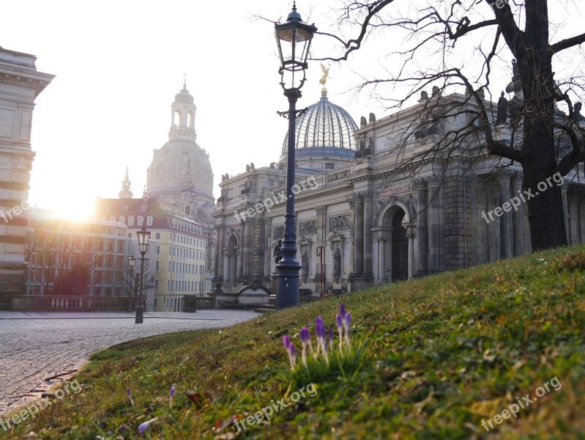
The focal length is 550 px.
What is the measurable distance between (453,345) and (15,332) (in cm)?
1387

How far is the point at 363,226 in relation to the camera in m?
42.4

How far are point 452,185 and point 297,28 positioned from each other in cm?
2566

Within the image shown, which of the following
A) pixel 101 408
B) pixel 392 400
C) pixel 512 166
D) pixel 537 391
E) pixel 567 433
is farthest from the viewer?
pixel 512 166

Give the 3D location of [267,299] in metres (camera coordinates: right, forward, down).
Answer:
(-1.84, 40.75, 5.88)

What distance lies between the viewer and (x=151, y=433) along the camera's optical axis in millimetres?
4355

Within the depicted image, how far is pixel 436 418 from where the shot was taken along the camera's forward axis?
293cm

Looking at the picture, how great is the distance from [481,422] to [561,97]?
10176 millimetres

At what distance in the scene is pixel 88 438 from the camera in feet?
15.3

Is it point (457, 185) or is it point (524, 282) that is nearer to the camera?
point (524, 282)

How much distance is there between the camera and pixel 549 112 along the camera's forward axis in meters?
11.0

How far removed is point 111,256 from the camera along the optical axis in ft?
248

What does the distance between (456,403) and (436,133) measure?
1383 inches

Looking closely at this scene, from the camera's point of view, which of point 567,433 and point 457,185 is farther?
point 457,185

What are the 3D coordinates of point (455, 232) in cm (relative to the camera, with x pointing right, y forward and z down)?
(1033, 3481, 81)

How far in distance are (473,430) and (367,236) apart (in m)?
39.5

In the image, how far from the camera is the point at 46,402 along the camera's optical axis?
6.33 m

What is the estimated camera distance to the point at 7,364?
9328mm

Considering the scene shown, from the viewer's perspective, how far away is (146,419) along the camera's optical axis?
4.77 meters

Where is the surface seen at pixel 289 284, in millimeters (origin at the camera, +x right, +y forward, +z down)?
(-64, 12062, 1420)

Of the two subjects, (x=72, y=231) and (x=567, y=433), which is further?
(x=72, y=231)

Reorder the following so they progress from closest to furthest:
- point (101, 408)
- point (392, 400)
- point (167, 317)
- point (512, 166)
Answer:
point (392, 400)
point (101, 408)
point (167, 317)
point (512, 166)

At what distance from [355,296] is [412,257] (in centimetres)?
2901
